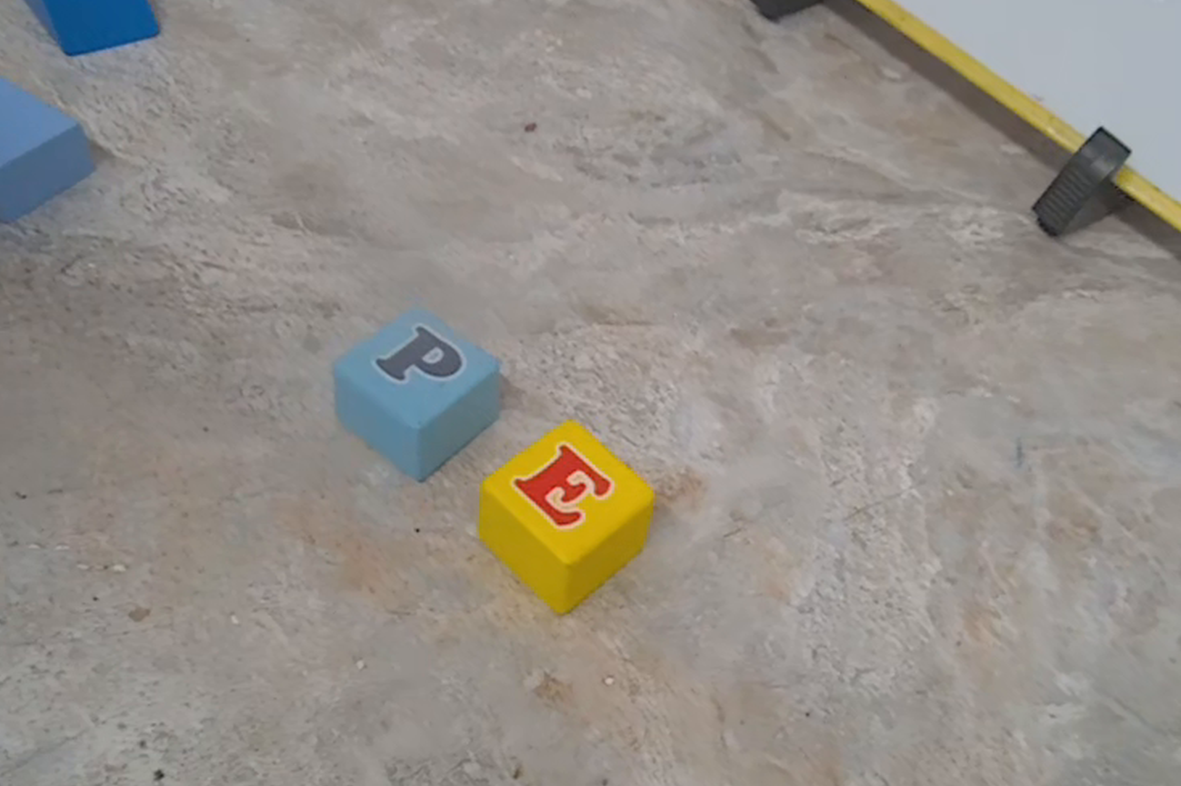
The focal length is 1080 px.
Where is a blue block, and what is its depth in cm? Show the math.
Location: (415, 378)
Opposite edges: (373, 446), (458, 337)
Size in pixels = sqrt((458 - 373)**2 + (446 - 337)**2) = 138 px
Physical size ~ 3.2 cm
Distance from the camera = focal length * physical size / size in pixels = 1080 * 3.2 / 138 = 25.0 cm
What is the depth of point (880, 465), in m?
0.293
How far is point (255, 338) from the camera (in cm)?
28.5
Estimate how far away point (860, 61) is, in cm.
41.4
